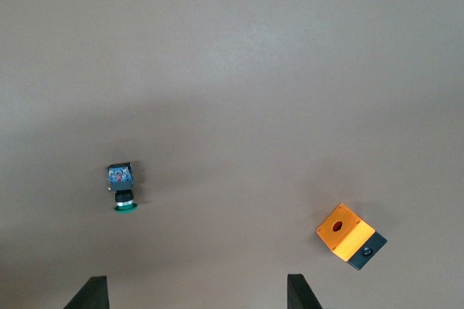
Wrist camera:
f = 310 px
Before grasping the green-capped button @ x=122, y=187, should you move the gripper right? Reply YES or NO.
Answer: NO.
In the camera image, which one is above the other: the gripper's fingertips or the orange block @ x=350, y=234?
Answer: The orange block @ x=350, y=234.
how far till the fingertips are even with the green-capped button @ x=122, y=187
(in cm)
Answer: 32.5
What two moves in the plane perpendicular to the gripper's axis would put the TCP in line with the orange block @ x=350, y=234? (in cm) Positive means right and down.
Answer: (22.9, 8.4)
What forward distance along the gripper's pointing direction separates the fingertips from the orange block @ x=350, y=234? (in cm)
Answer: 31.9
